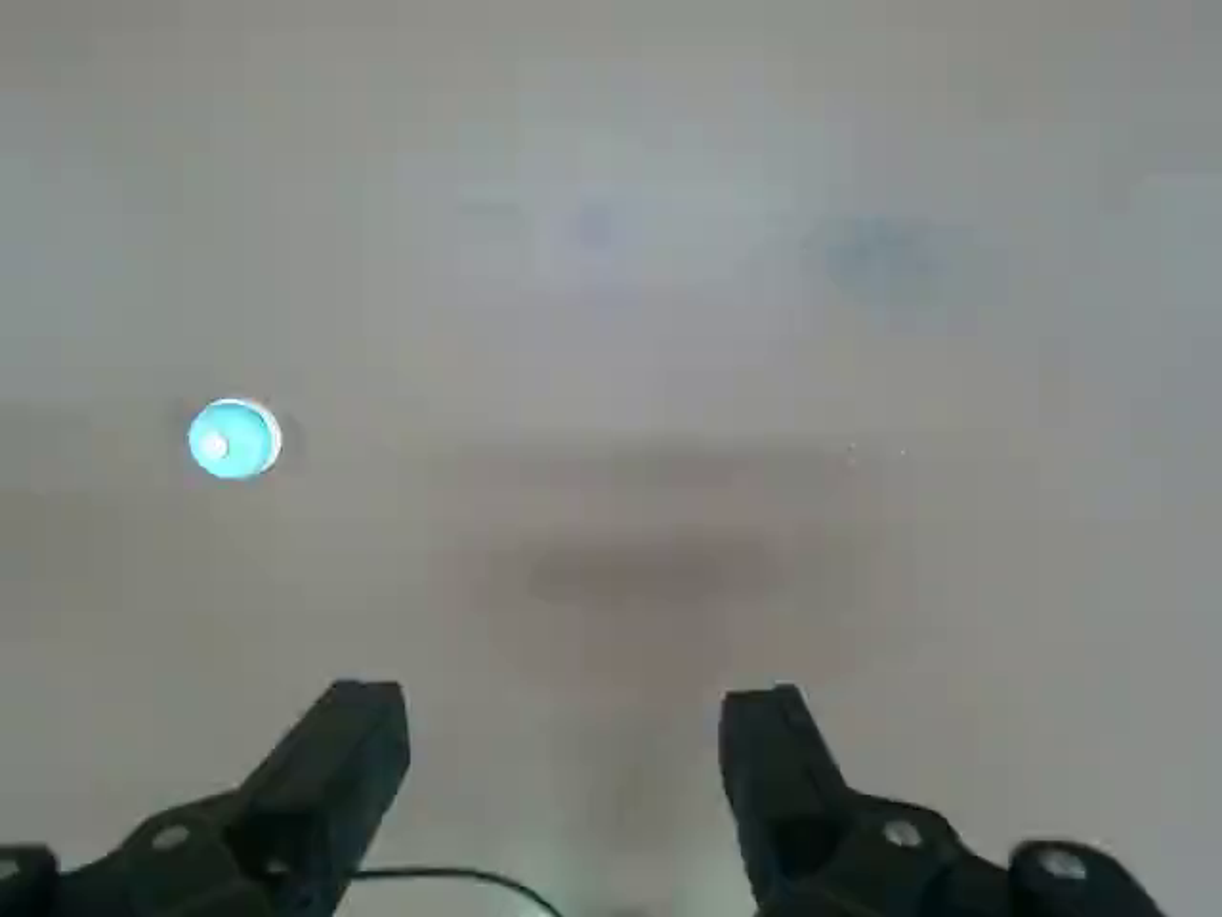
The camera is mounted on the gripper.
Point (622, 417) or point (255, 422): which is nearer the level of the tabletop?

It's point (622, 417).

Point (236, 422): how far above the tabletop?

Its height is 2.6 cm.

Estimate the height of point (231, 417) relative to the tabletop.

It's 2.5 cm up.

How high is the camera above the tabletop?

It's 57.5 cm up.

